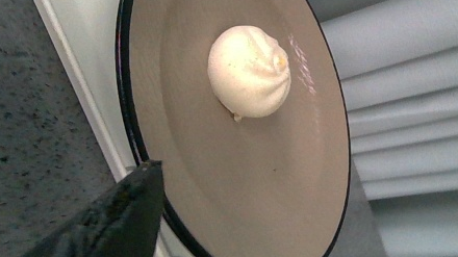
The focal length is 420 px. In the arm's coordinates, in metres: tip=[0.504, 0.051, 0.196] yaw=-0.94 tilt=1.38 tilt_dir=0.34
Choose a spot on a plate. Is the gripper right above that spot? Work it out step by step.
Plate: at (256, 187)
Spot straight below the gripper: (5, 256)
Gap right in the picture ≈ 0.113 m
Gap up in the picture ≈ 0.068 m
Picture right, in the arm's axes = (cos(yaw), sin(yaw)) = (cos(-0.94), sin(-0.94)) = (0.590, -0.808)
Picture up, in the arm's axes = (-sin(yaw), cos(yaw)) = (0.808, 0.590)
Move = gap right × picture right + gap up × picture up = 0.113 × (0.590, -0.808) + 0.068 × (0.808, 0.590) = (0.122, -0.051) m
Goal = tip + move = (0.504, 0.051) + (0.122, -0.051) = (0.626, 0.000) m
Distance to move = √(0.122² + (-0.051)²) = 0.132 m
Lined up (within 0.02 m)? 0.132 ≥ 0.02, so no
